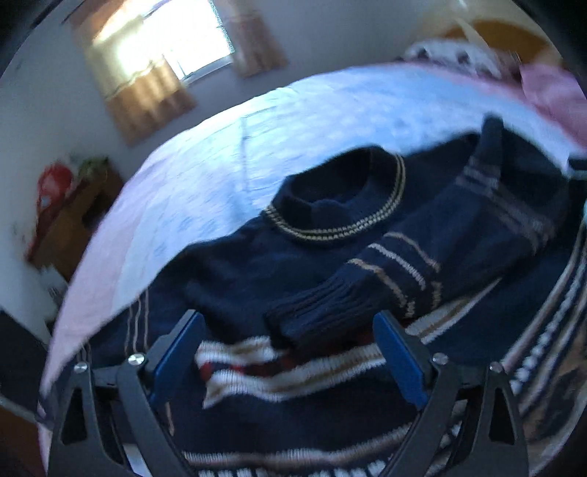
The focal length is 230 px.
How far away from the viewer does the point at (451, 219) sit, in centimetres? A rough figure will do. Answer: 13
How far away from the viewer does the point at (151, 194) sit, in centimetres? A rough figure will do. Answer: 43
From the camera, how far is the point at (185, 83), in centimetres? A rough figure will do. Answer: 132
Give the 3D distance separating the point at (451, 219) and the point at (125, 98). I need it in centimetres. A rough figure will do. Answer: 223
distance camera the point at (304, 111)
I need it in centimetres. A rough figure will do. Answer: 44
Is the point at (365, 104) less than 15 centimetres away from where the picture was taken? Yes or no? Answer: No.
